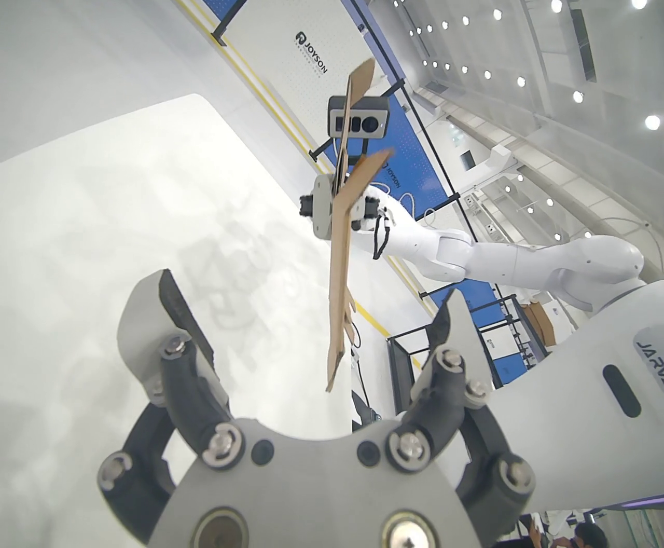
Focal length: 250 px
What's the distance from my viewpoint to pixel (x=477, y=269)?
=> About 52.6 cm
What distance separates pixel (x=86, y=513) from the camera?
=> About 15.4 cm
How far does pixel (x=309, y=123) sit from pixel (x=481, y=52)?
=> About 440.5 cm
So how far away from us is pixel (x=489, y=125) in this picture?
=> About 487.2 cm
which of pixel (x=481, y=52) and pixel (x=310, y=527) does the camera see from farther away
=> Pixel (x=481, y=52)
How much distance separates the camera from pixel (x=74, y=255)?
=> About 22.1 cm
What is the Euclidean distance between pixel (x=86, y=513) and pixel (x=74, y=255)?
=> About 21.2 cm
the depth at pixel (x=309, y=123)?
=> About 263.7 cm
